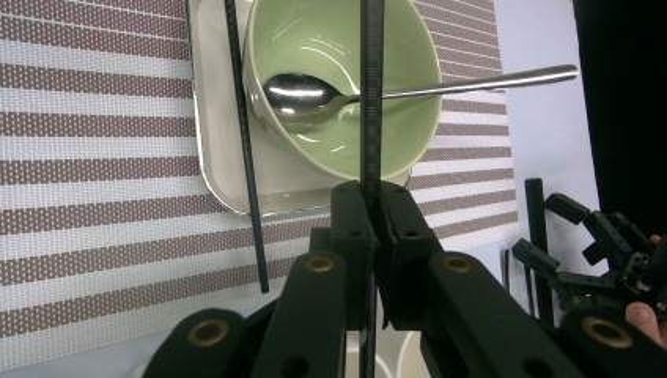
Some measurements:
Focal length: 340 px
1. How far away does the thin black chopstick at (373, 81) sit from the point where this was shot in centimetres? No need to be exact. Return JSON.
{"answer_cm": 9}
2. is the metal spoon at (301, 88) further away than 8 centimetres from cam
Return JSON.
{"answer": true}
3. How far back from the lens is the small square plate at (214, 158) in centimetres? No need to be exact. Return JSON.
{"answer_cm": 20}
4. what depth is the green bowl at (346, 48) at
In centimetres, please. No need to be exact. Return JSON.
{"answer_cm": 23}
